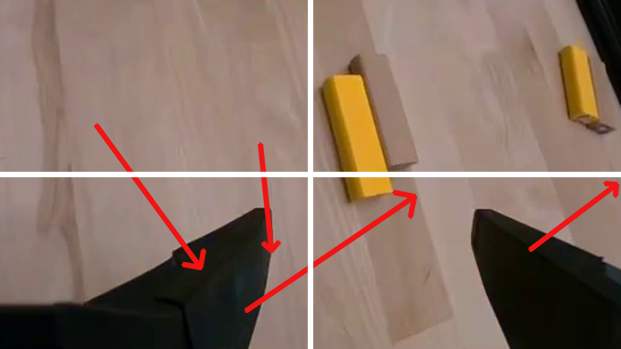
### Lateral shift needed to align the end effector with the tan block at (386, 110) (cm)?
right by 2.0 centimeters

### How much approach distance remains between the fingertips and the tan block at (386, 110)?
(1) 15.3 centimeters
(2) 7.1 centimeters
(1)

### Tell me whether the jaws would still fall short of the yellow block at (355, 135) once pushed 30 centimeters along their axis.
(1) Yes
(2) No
(2)

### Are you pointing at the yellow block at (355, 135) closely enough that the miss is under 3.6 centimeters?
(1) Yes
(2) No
(1)

